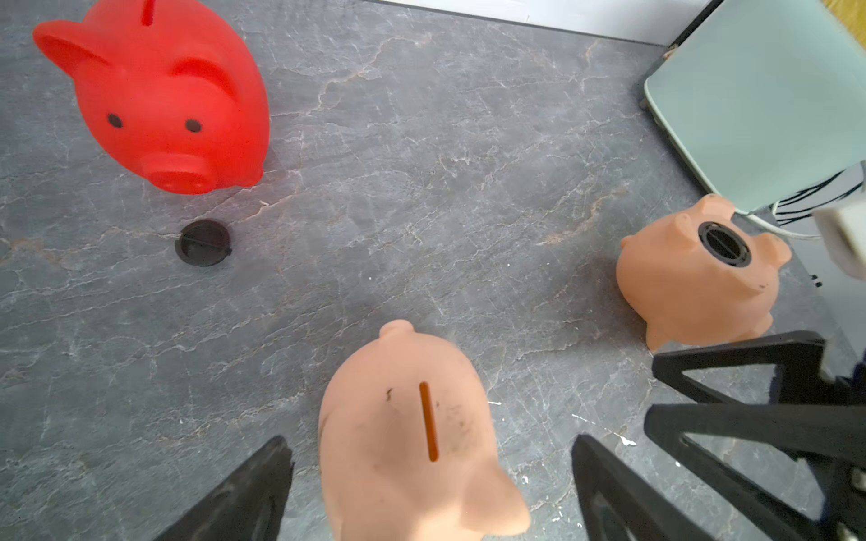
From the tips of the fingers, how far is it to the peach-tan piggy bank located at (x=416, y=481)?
That's about 0.047 m.

